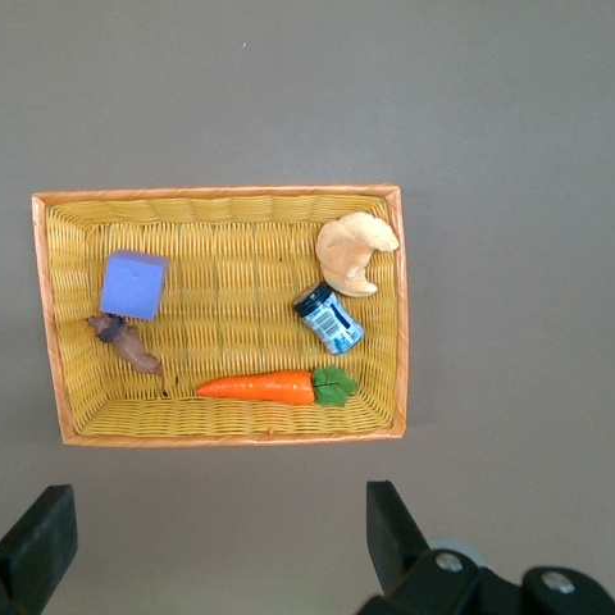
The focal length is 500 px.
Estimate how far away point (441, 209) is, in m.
0.589
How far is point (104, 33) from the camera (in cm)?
56.2
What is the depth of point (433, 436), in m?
0.627
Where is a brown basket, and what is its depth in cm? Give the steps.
Location: (236, 244)
Edge pixels: (45, 321), (406, 311)
Size in the image = √((406 - 45)² + (321 - 311)²) = 361 px
Actual size ≈ 39.6 cm
Distance = focal length × actual size / size in the image = 500 × 39.6 / 361 = 54.8 cm
